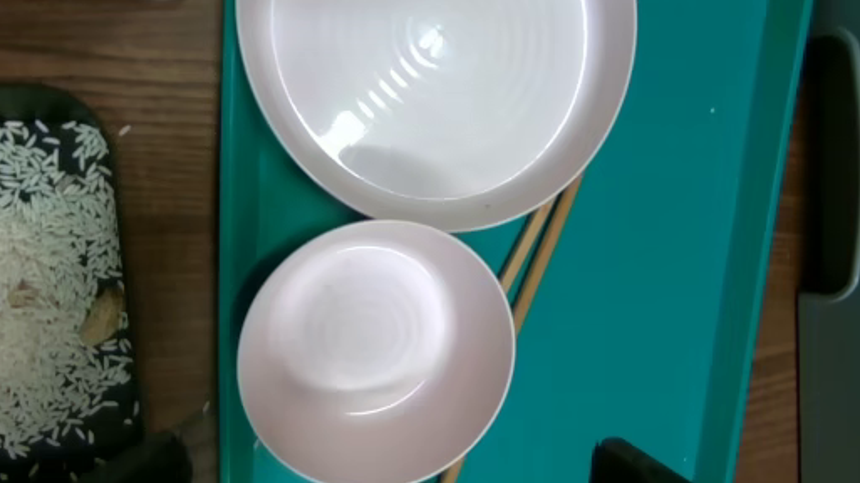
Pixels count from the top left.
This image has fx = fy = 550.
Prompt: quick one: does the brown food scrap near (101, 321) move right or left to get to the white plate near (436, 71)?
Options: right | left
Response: right

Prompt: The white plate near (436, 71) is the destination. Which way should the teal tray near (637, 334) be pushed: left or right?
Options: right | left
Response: left

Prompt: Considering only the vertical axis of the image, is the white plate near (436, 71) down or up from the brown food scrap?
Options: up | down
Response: up

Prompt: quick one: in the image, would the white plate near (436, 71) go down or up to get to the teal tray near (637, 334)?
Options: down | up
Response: down

